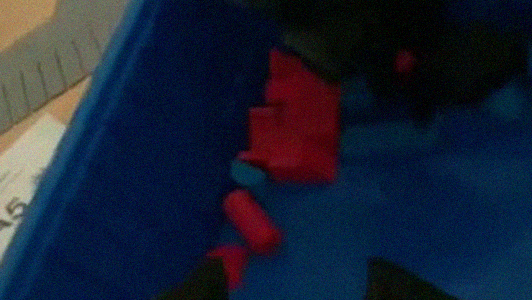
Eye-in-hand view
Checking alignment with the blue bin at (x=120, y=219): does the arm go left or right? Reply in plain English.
Hmm, left.
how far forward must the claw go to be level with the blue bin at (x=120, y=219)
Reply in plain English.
Around 25.0 centimetres to go.
